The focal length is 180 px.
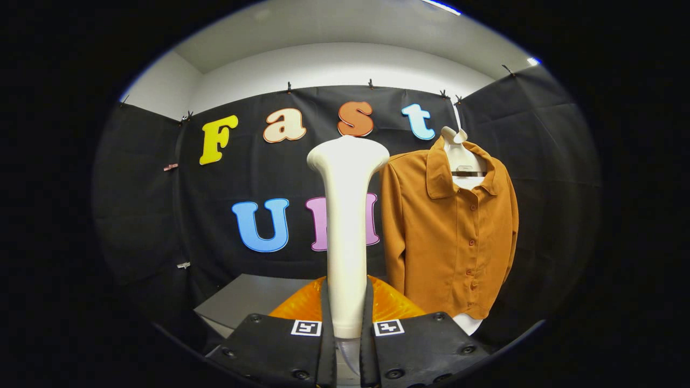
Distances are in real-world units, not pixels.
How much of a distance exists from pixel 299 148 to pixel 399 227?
724 millimetres

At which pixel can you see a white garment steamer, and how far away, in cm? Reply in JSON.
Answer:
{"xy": [346, 226], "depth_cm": 12.6}

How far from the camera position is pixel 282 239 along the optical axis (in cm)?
83.4

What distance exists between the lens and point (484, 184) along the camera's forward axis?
35.0 cm

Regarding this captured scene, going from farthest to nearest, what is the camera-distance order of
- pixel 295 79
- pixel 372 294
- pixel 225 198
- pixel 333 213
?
pixel 295 79, pixel 225 198, pixel 333 213, pixel 372 294

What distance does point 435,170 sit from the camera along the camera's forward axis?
353 mm

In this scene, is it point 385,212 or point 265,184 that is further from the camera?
point 265,184

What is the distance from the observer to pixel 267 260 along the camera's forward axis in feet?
2.693

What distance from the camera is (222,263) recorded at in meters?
0.767

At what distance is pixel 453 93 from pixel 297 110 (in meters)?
1.288

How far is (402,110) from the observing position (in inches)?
37.42

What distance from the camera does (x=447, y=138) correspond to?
0.384 meters

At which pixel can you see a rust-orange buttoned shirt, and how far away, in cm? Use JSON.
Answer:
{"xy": [450, 231], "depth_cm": 35.9}

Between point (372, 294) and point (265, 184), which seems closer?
point (372, 294)

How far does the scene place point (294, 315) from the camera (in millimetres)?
73

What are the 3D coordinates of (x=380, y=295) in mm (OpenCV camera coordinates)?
(20, 71, 99)

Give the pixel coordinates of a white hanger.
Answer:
(458, 145)

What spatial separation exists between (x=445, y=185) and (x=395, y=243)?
0.597ft

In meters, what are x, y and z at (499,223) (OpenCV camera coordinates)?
(0.420, 0.073, 0.354)

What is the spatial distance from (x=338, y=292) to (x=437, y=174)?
1.139ft
